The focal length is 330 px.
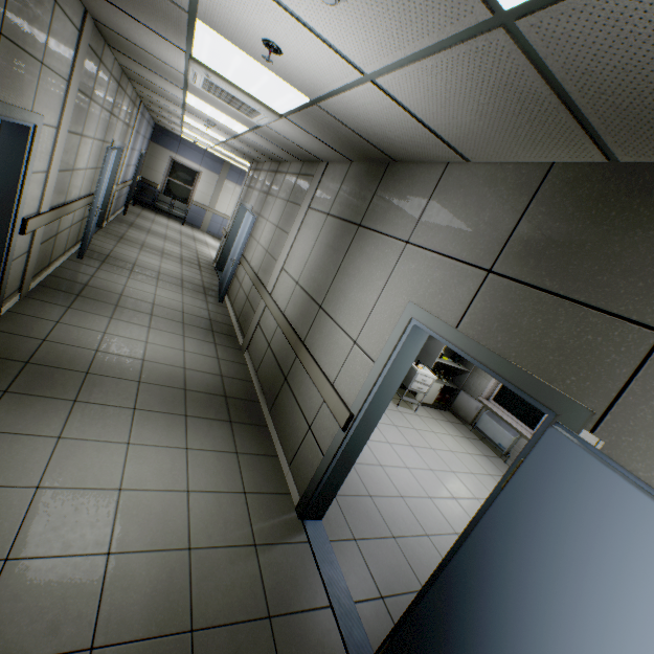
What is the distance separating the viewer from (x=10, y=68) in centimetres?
246

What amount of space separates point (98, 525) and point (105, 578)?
0.36 meters

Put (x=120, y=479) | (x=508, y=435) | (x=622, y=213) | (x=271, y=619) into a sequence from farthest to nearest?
(x=508, y=435)
(x=120, y=479)
(x=271, y=619)
(x=622, y=213)

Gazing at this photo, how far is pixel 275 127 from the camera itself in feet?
14.2

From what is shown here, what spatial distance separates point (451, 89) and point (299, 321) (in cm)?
294

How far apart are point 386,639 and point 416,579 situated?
3.92 ft

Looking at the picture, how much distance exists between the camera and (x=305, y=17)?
1.73m

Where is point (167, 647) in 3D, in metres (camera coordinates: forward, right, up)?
(1.85, -0.88, -1.77)

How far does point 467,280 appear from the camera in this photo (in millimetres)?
2243

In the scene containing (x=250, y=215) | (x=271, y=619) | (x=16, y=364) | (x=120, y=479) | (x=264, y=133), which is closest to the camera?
(x=271, y=619)

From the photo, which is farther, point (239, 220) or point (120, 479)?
point (239, 220)

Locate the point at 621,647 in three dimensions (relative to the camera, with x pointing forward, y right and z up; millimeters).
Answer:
(1112, 980, -1066)

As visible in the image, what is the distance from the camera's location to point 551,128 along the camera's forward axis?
164 cm

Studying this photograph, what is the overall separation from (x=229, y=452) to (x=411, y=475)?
2.55 meters

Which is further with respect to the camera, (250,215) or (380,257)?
(250,215)

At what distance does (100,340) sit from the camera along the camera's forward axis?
13.7 ft

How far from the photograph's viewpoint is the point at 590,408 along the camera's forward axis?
4.88 feet

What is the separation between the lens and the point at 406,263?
9.24 feet

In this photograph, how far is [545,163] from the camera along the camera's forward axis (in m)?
2.00

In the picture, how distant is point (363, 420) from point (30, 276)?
4599mm

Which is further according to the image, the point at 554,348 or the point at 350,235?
the point at 350,235

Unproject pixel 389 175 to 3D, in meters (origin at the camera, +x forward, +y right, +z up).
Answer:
(3.41, 0.64, 1.55)

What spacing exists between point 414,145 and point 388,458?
387cm
